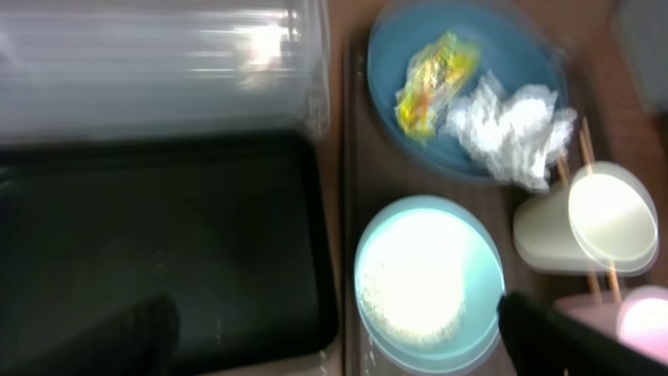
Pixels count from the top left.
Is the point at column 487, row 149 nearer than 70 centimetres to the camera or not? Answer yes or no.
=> Yes.
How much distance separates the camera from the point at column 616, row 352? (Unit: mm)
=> 62 millimetres.
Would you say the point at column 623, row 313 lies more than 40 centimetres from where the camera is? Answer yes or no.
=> No.
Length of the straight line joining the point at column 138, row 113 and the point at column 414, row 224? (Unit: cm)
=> 26.0 centimetres.
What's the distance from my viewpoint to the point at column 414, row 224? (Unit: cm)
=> 28.8 centimetres.
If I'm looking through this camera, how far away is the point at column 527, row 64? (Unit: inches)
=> 13.9 inches.
